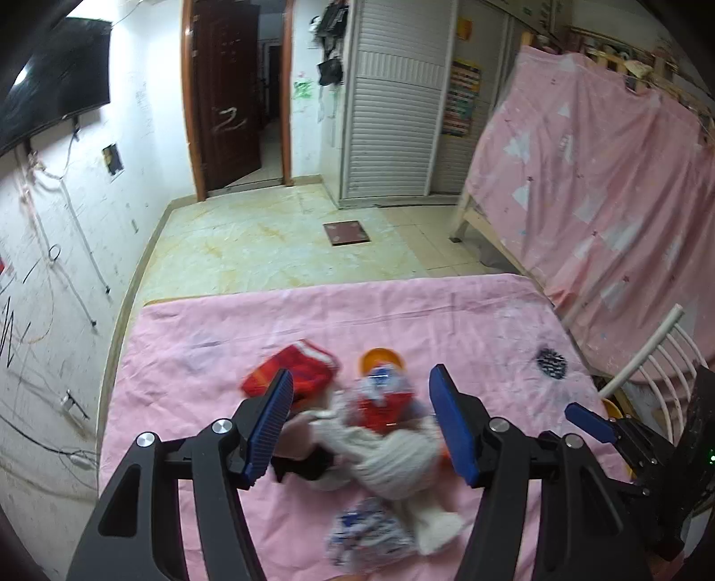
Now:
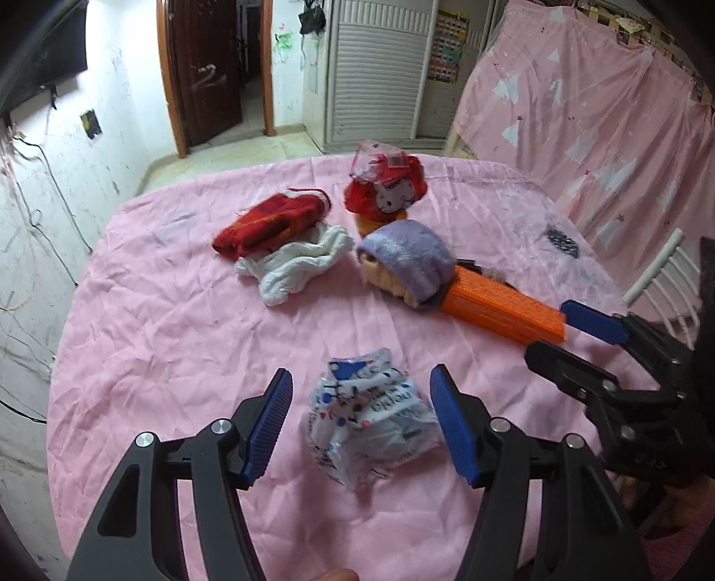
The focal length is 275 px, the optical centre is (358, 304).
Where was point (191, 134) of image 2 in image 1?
[210, 178]
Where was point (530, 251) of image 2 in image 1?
[515, 384]
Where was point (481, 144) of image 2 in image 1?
[493, 205]
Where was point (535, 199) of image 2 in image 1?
[532, 313]
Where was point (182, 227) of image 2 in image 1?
[210, 357]
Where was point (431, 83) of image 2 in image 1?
[445, 138]
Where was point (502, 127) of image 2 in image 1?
[512, 188]
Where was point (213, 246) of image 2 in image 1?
[241, 388]
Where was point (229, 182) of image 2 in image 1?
[249, 309]
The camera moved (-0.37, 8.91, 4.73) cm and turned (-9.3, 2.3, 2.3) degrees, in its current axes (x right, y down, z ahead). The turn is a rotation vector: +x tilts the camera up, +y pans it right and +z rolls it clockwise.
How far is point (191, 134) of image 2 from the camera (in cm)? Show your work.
In image 1: (210, 178)
Lens distortion: too large to triangulate
Estimated depth ≈ 172.9 cm
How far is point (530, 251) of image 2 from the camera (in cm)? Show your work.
In image 1: (515, 384)
Lens distortion: too large to triangulate
Estimated depth ≈ 22.5 cm
